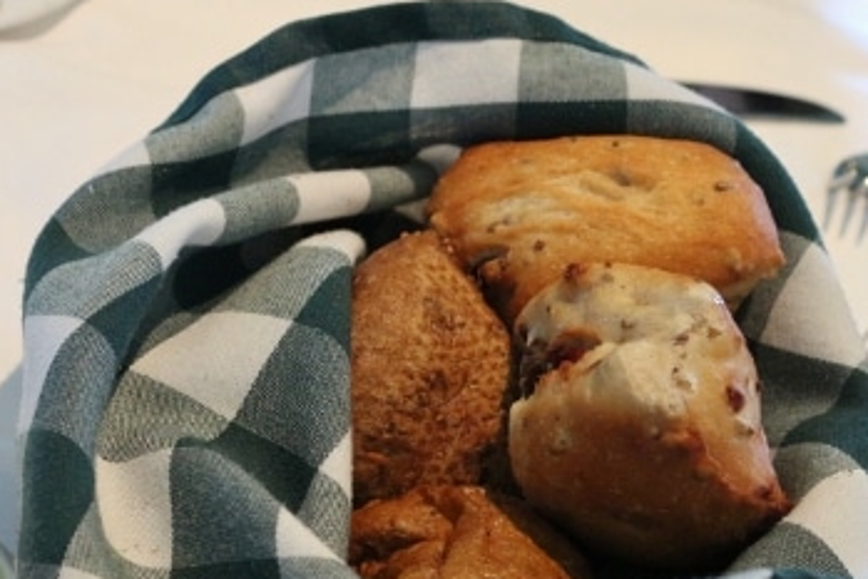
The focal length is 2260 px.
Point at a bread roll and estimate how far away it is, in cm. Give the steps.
Position in the image: (603, 212)
Endpoints: (429, 207), (772, 219)
Apparent size = sqrt((772 - 429)^2 + (219 - 207)^2) = 343 px
Actual size: about 8.5 cm
Depth = focal length * actual size / apparent size = 2260 * 8.5 / 343 = 56.0 cm
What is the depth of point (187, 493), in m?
0.51
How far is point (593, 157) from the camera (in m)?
0.57
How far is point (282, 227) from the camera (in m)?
0.57
